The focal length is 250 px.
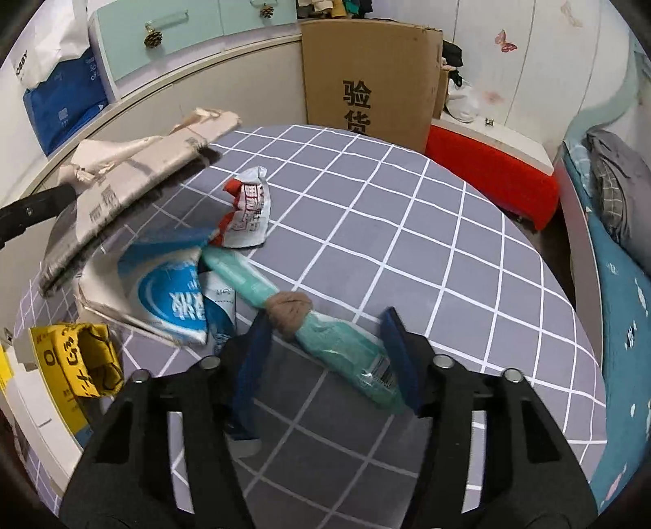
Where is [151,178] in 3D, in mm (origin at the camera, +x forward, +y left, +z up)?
(64, 57, 24)

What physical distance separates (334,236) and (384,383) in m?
0.094

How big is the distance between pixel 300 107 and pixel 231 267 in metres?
0.928

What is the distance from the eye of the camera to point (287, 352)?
116 millimetres

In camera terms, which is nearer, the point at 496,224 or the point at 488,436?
the point at 488,436

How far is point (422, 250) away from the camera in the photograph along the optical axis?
5.90 inches

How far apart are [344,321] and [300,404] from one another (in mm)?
46

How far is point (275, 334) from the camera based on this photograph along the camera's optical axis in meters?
0.122

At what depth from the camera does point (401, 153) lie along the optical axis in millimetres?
216

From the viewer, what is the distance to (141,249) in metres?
0.122

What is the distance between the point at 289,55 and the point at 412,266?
35.27 inches

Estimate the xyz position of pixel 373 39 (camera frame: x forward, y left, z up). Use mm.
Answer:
(547, -139, 639)

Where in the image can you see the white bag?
[45,45]

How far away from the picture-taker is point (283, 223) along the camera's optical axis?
0.168 metres

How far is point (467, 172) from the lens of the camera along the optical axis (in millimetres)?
1059

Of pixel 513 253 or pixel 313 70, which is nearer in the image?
pixel 513 253

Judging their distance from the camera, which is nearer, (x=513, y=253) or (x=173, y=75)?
(x=513, y=253)

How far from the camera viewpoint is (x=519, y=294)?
125 millimetres
